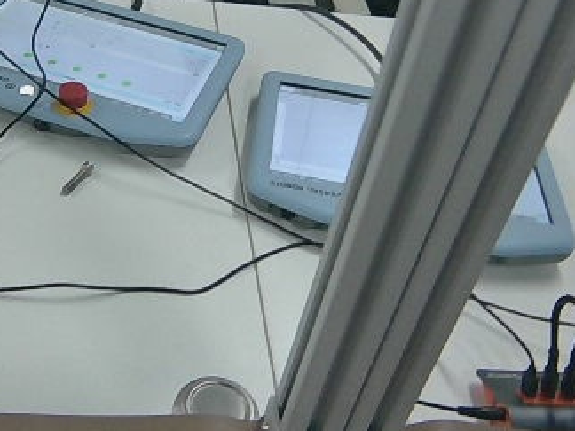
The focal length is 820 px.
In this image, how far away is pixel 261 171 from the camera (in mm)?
749

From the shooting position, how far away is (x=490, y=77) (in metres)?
0.304

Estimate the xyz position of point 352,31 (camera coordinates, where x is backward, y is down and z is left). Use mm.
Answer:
(-1019, -228, -80)

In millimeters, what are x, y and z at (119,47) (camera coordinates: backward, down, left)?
(-849, -178, 177)

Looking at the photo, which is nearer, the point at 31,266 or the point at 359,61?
the point at 31,266

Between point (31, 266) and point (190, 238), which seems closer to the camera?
point (31, 266)

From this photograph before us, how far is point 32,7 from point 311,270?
17.12 inches

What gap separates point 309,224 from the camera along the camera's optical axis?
75.4 cm

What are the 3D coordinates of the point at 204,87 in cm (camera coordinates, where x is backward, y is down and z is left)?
(-82.3, -12.9, 8.3)

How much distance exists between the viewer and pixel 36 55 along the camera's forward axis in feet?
2.649

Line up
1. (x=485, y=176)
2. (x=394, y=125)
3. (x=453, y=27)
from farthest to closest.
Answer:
(x=485, y=176) > (x=394, y=125) > (x=453, y=27)

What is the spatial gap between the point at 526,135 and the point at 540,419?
0.346 meters

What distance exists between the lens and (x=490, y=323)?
71.5 centimetres

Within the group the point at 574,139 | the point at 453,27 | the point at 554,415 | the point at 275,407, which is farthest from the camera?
the point at 574,139

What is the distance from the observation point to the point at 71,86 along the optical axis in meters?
0.753

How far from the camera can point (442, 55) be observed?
0.974 feet

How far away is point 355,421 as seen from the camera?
0.444 m

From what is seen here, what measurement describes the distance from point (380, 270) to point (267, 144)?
425 millimetres

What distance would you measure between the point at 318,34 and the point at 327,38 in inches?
0.48

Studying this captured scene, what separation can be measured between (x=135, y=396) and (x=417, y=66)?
37.8cm

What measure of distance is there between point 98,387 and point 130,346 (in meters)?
0.043

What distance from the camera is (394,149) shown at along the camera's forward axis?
12.79 inches

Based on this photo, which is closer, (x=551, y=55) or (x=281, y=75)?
(x=551, y=55)
